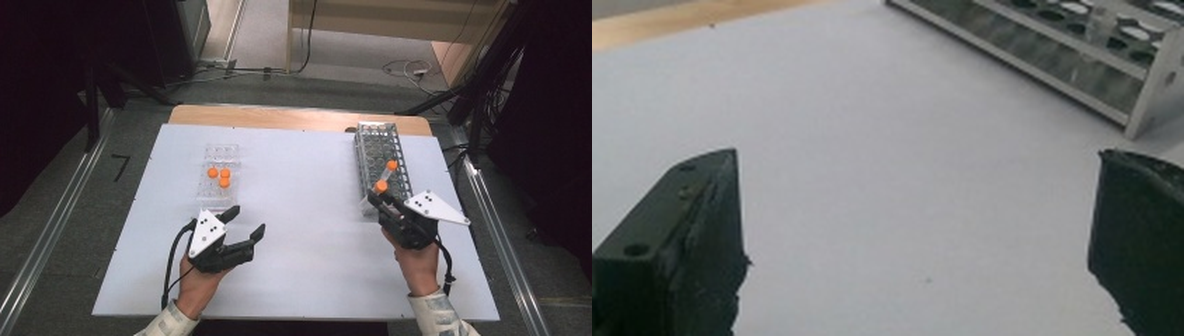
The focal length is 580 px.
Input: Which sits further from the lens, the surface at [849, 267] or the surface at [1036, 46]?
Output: surface at [1036, 46]
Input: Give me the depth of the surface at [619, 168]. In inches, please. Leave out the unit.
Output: 11.5
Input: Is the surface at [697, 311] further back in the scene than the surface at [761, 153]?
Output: No
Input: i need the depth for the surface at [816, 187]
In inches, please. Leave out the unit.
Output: 11.5
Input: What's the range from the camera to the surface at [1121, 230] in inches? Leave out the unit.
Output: 3.9
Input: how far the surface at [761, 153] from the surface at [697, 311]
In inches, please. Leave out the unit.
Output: 9.5
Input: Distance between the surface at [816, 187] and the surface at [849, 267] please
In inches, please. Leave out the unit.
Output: 2.2
